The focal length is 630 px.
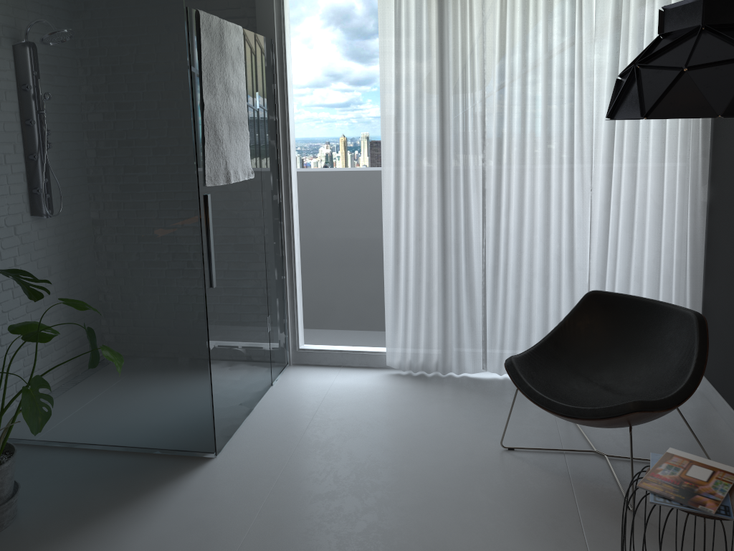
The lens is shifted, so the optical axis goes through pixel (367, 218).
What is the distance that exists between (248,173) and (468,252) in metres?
1.38

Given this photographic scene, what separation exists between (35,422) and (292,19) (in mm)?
2656

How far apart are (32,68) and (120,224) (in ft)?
2.70

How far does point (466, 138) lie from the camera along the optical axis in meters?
3.69

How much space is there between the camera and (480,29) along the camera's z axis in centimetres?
361

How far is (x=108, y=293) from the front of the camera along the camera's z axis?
3.03m

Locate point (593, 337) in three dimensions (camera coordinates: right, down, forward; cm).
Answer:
(115, 60, 322)

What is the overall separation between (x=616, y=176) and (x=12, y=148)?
3.18 m

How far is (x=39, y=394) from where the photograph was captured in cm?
244

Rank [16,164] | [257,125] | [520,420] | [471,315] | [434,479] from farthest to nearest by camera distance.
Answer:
[471,315]
[257,125]
[520,420]
[16,164]
[434,479]

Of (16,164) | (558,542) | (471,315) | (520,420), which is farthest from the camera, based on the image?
(471,315)

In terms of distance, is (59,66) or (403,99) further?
(403,99)

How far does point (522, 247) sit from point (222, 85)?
1948mm

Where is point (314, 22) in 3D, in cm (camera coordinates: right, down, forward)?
(-33, -121, 391)

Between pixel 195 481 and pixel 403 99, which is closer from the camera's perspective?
pixel 195 481

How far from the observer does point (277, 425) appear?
11.1ft

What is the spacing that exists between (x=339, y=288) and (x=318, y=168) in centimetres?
79

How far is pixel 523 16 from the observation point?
11.6 ft

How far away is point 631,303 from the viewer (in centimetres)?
317

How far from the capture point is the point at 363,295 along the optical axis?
412 cm

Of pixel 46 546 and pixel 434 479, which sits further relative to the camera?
pixel 434 479

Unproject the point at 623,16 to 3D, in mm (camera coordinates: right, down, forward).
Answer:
(1420, -1120, 3499)

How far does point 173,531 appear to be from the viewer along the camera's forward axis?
251cm
